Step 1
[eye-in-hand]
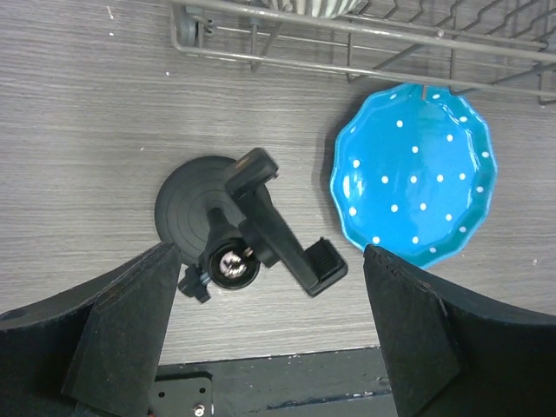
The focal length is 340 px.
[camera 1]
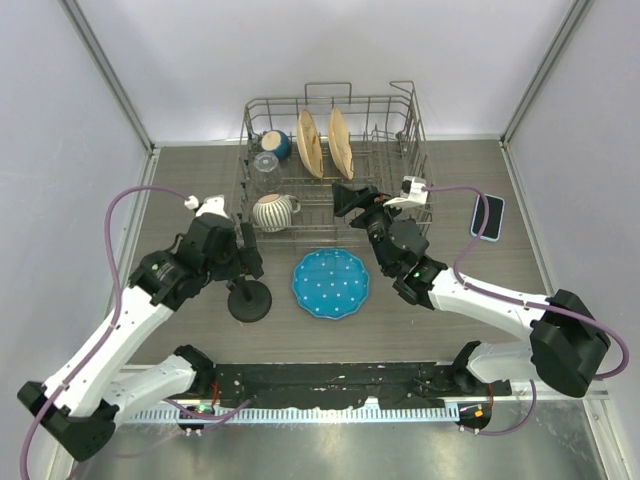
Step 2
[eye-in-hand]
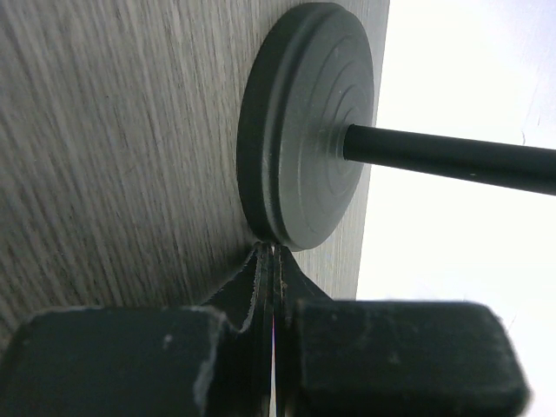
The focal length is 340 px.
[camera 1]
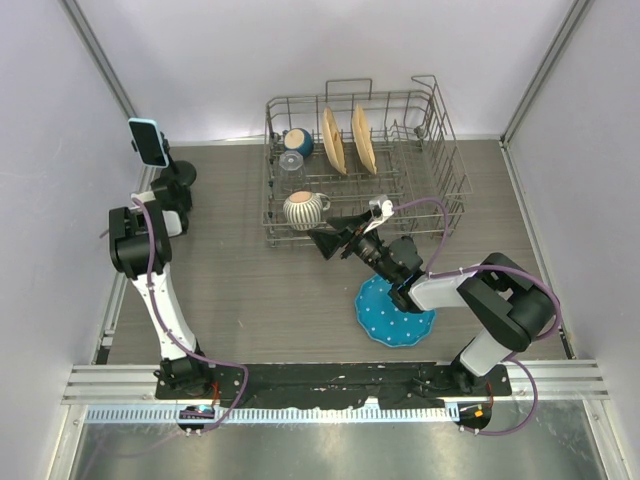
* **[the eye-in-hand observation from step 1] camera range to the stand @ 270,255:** 15.9 cm
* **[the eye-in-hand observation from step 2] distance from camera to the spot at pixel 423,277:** 37.7 cm
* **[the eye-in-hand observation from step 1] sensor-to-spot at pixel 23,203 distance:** 29.8 cm
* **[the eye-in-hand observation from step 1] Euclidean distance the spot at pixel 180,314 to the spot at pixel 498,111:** 41.9 cm
